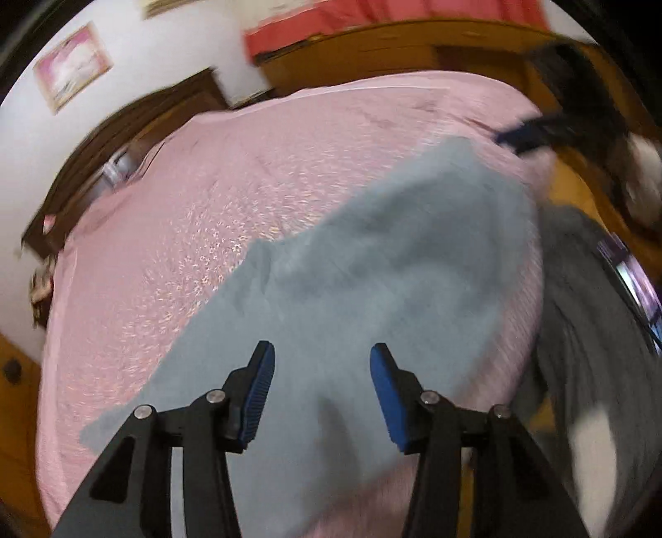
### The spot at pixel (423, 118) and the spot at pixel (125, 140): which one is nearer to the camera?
spot at pixel (423, 118)

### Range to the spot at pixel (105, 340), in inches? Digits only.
13.4

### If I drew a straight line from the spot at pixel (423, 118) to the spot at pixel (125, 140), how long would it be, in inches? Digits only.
91.9

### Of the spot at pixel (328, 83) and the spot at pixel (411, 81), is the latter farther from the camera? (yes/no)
No

